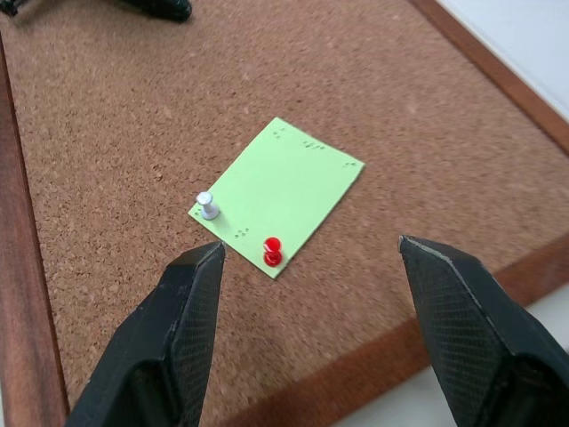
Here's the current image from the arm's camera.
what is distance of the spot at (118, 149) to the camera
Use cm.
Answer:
around 16.9 cm
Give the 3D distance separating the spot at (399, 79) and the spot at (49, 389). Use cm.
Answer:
around 22.7 cm
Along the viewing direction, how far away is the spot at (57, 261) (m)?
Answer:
around 0.143 m
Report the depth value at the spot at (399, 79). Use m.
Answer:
around 0.210 m
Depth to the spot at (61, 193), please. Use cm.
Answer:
around 15.7 cm
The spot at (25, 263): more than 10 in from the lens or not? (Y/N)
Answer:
N
